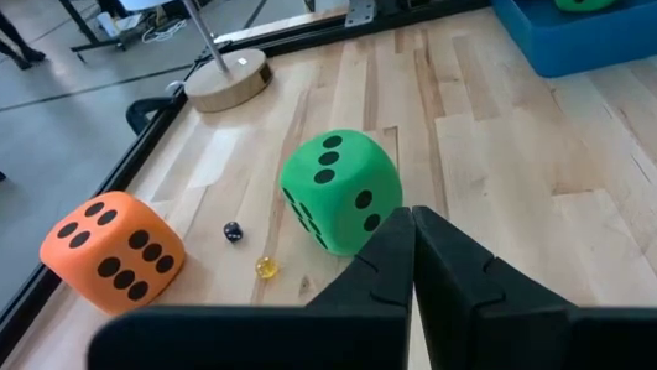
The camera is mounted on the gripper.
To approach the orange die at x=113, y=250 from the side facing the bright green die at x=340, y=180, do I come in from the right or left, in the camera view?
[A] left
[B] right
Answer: B
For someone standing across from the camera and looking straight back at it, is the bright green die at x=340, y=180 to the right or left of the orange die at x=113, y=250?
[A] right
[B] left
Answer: B
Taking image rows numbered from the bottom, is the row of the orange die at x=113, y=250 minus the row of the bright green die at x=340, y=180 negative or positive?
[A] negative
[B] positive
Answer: A
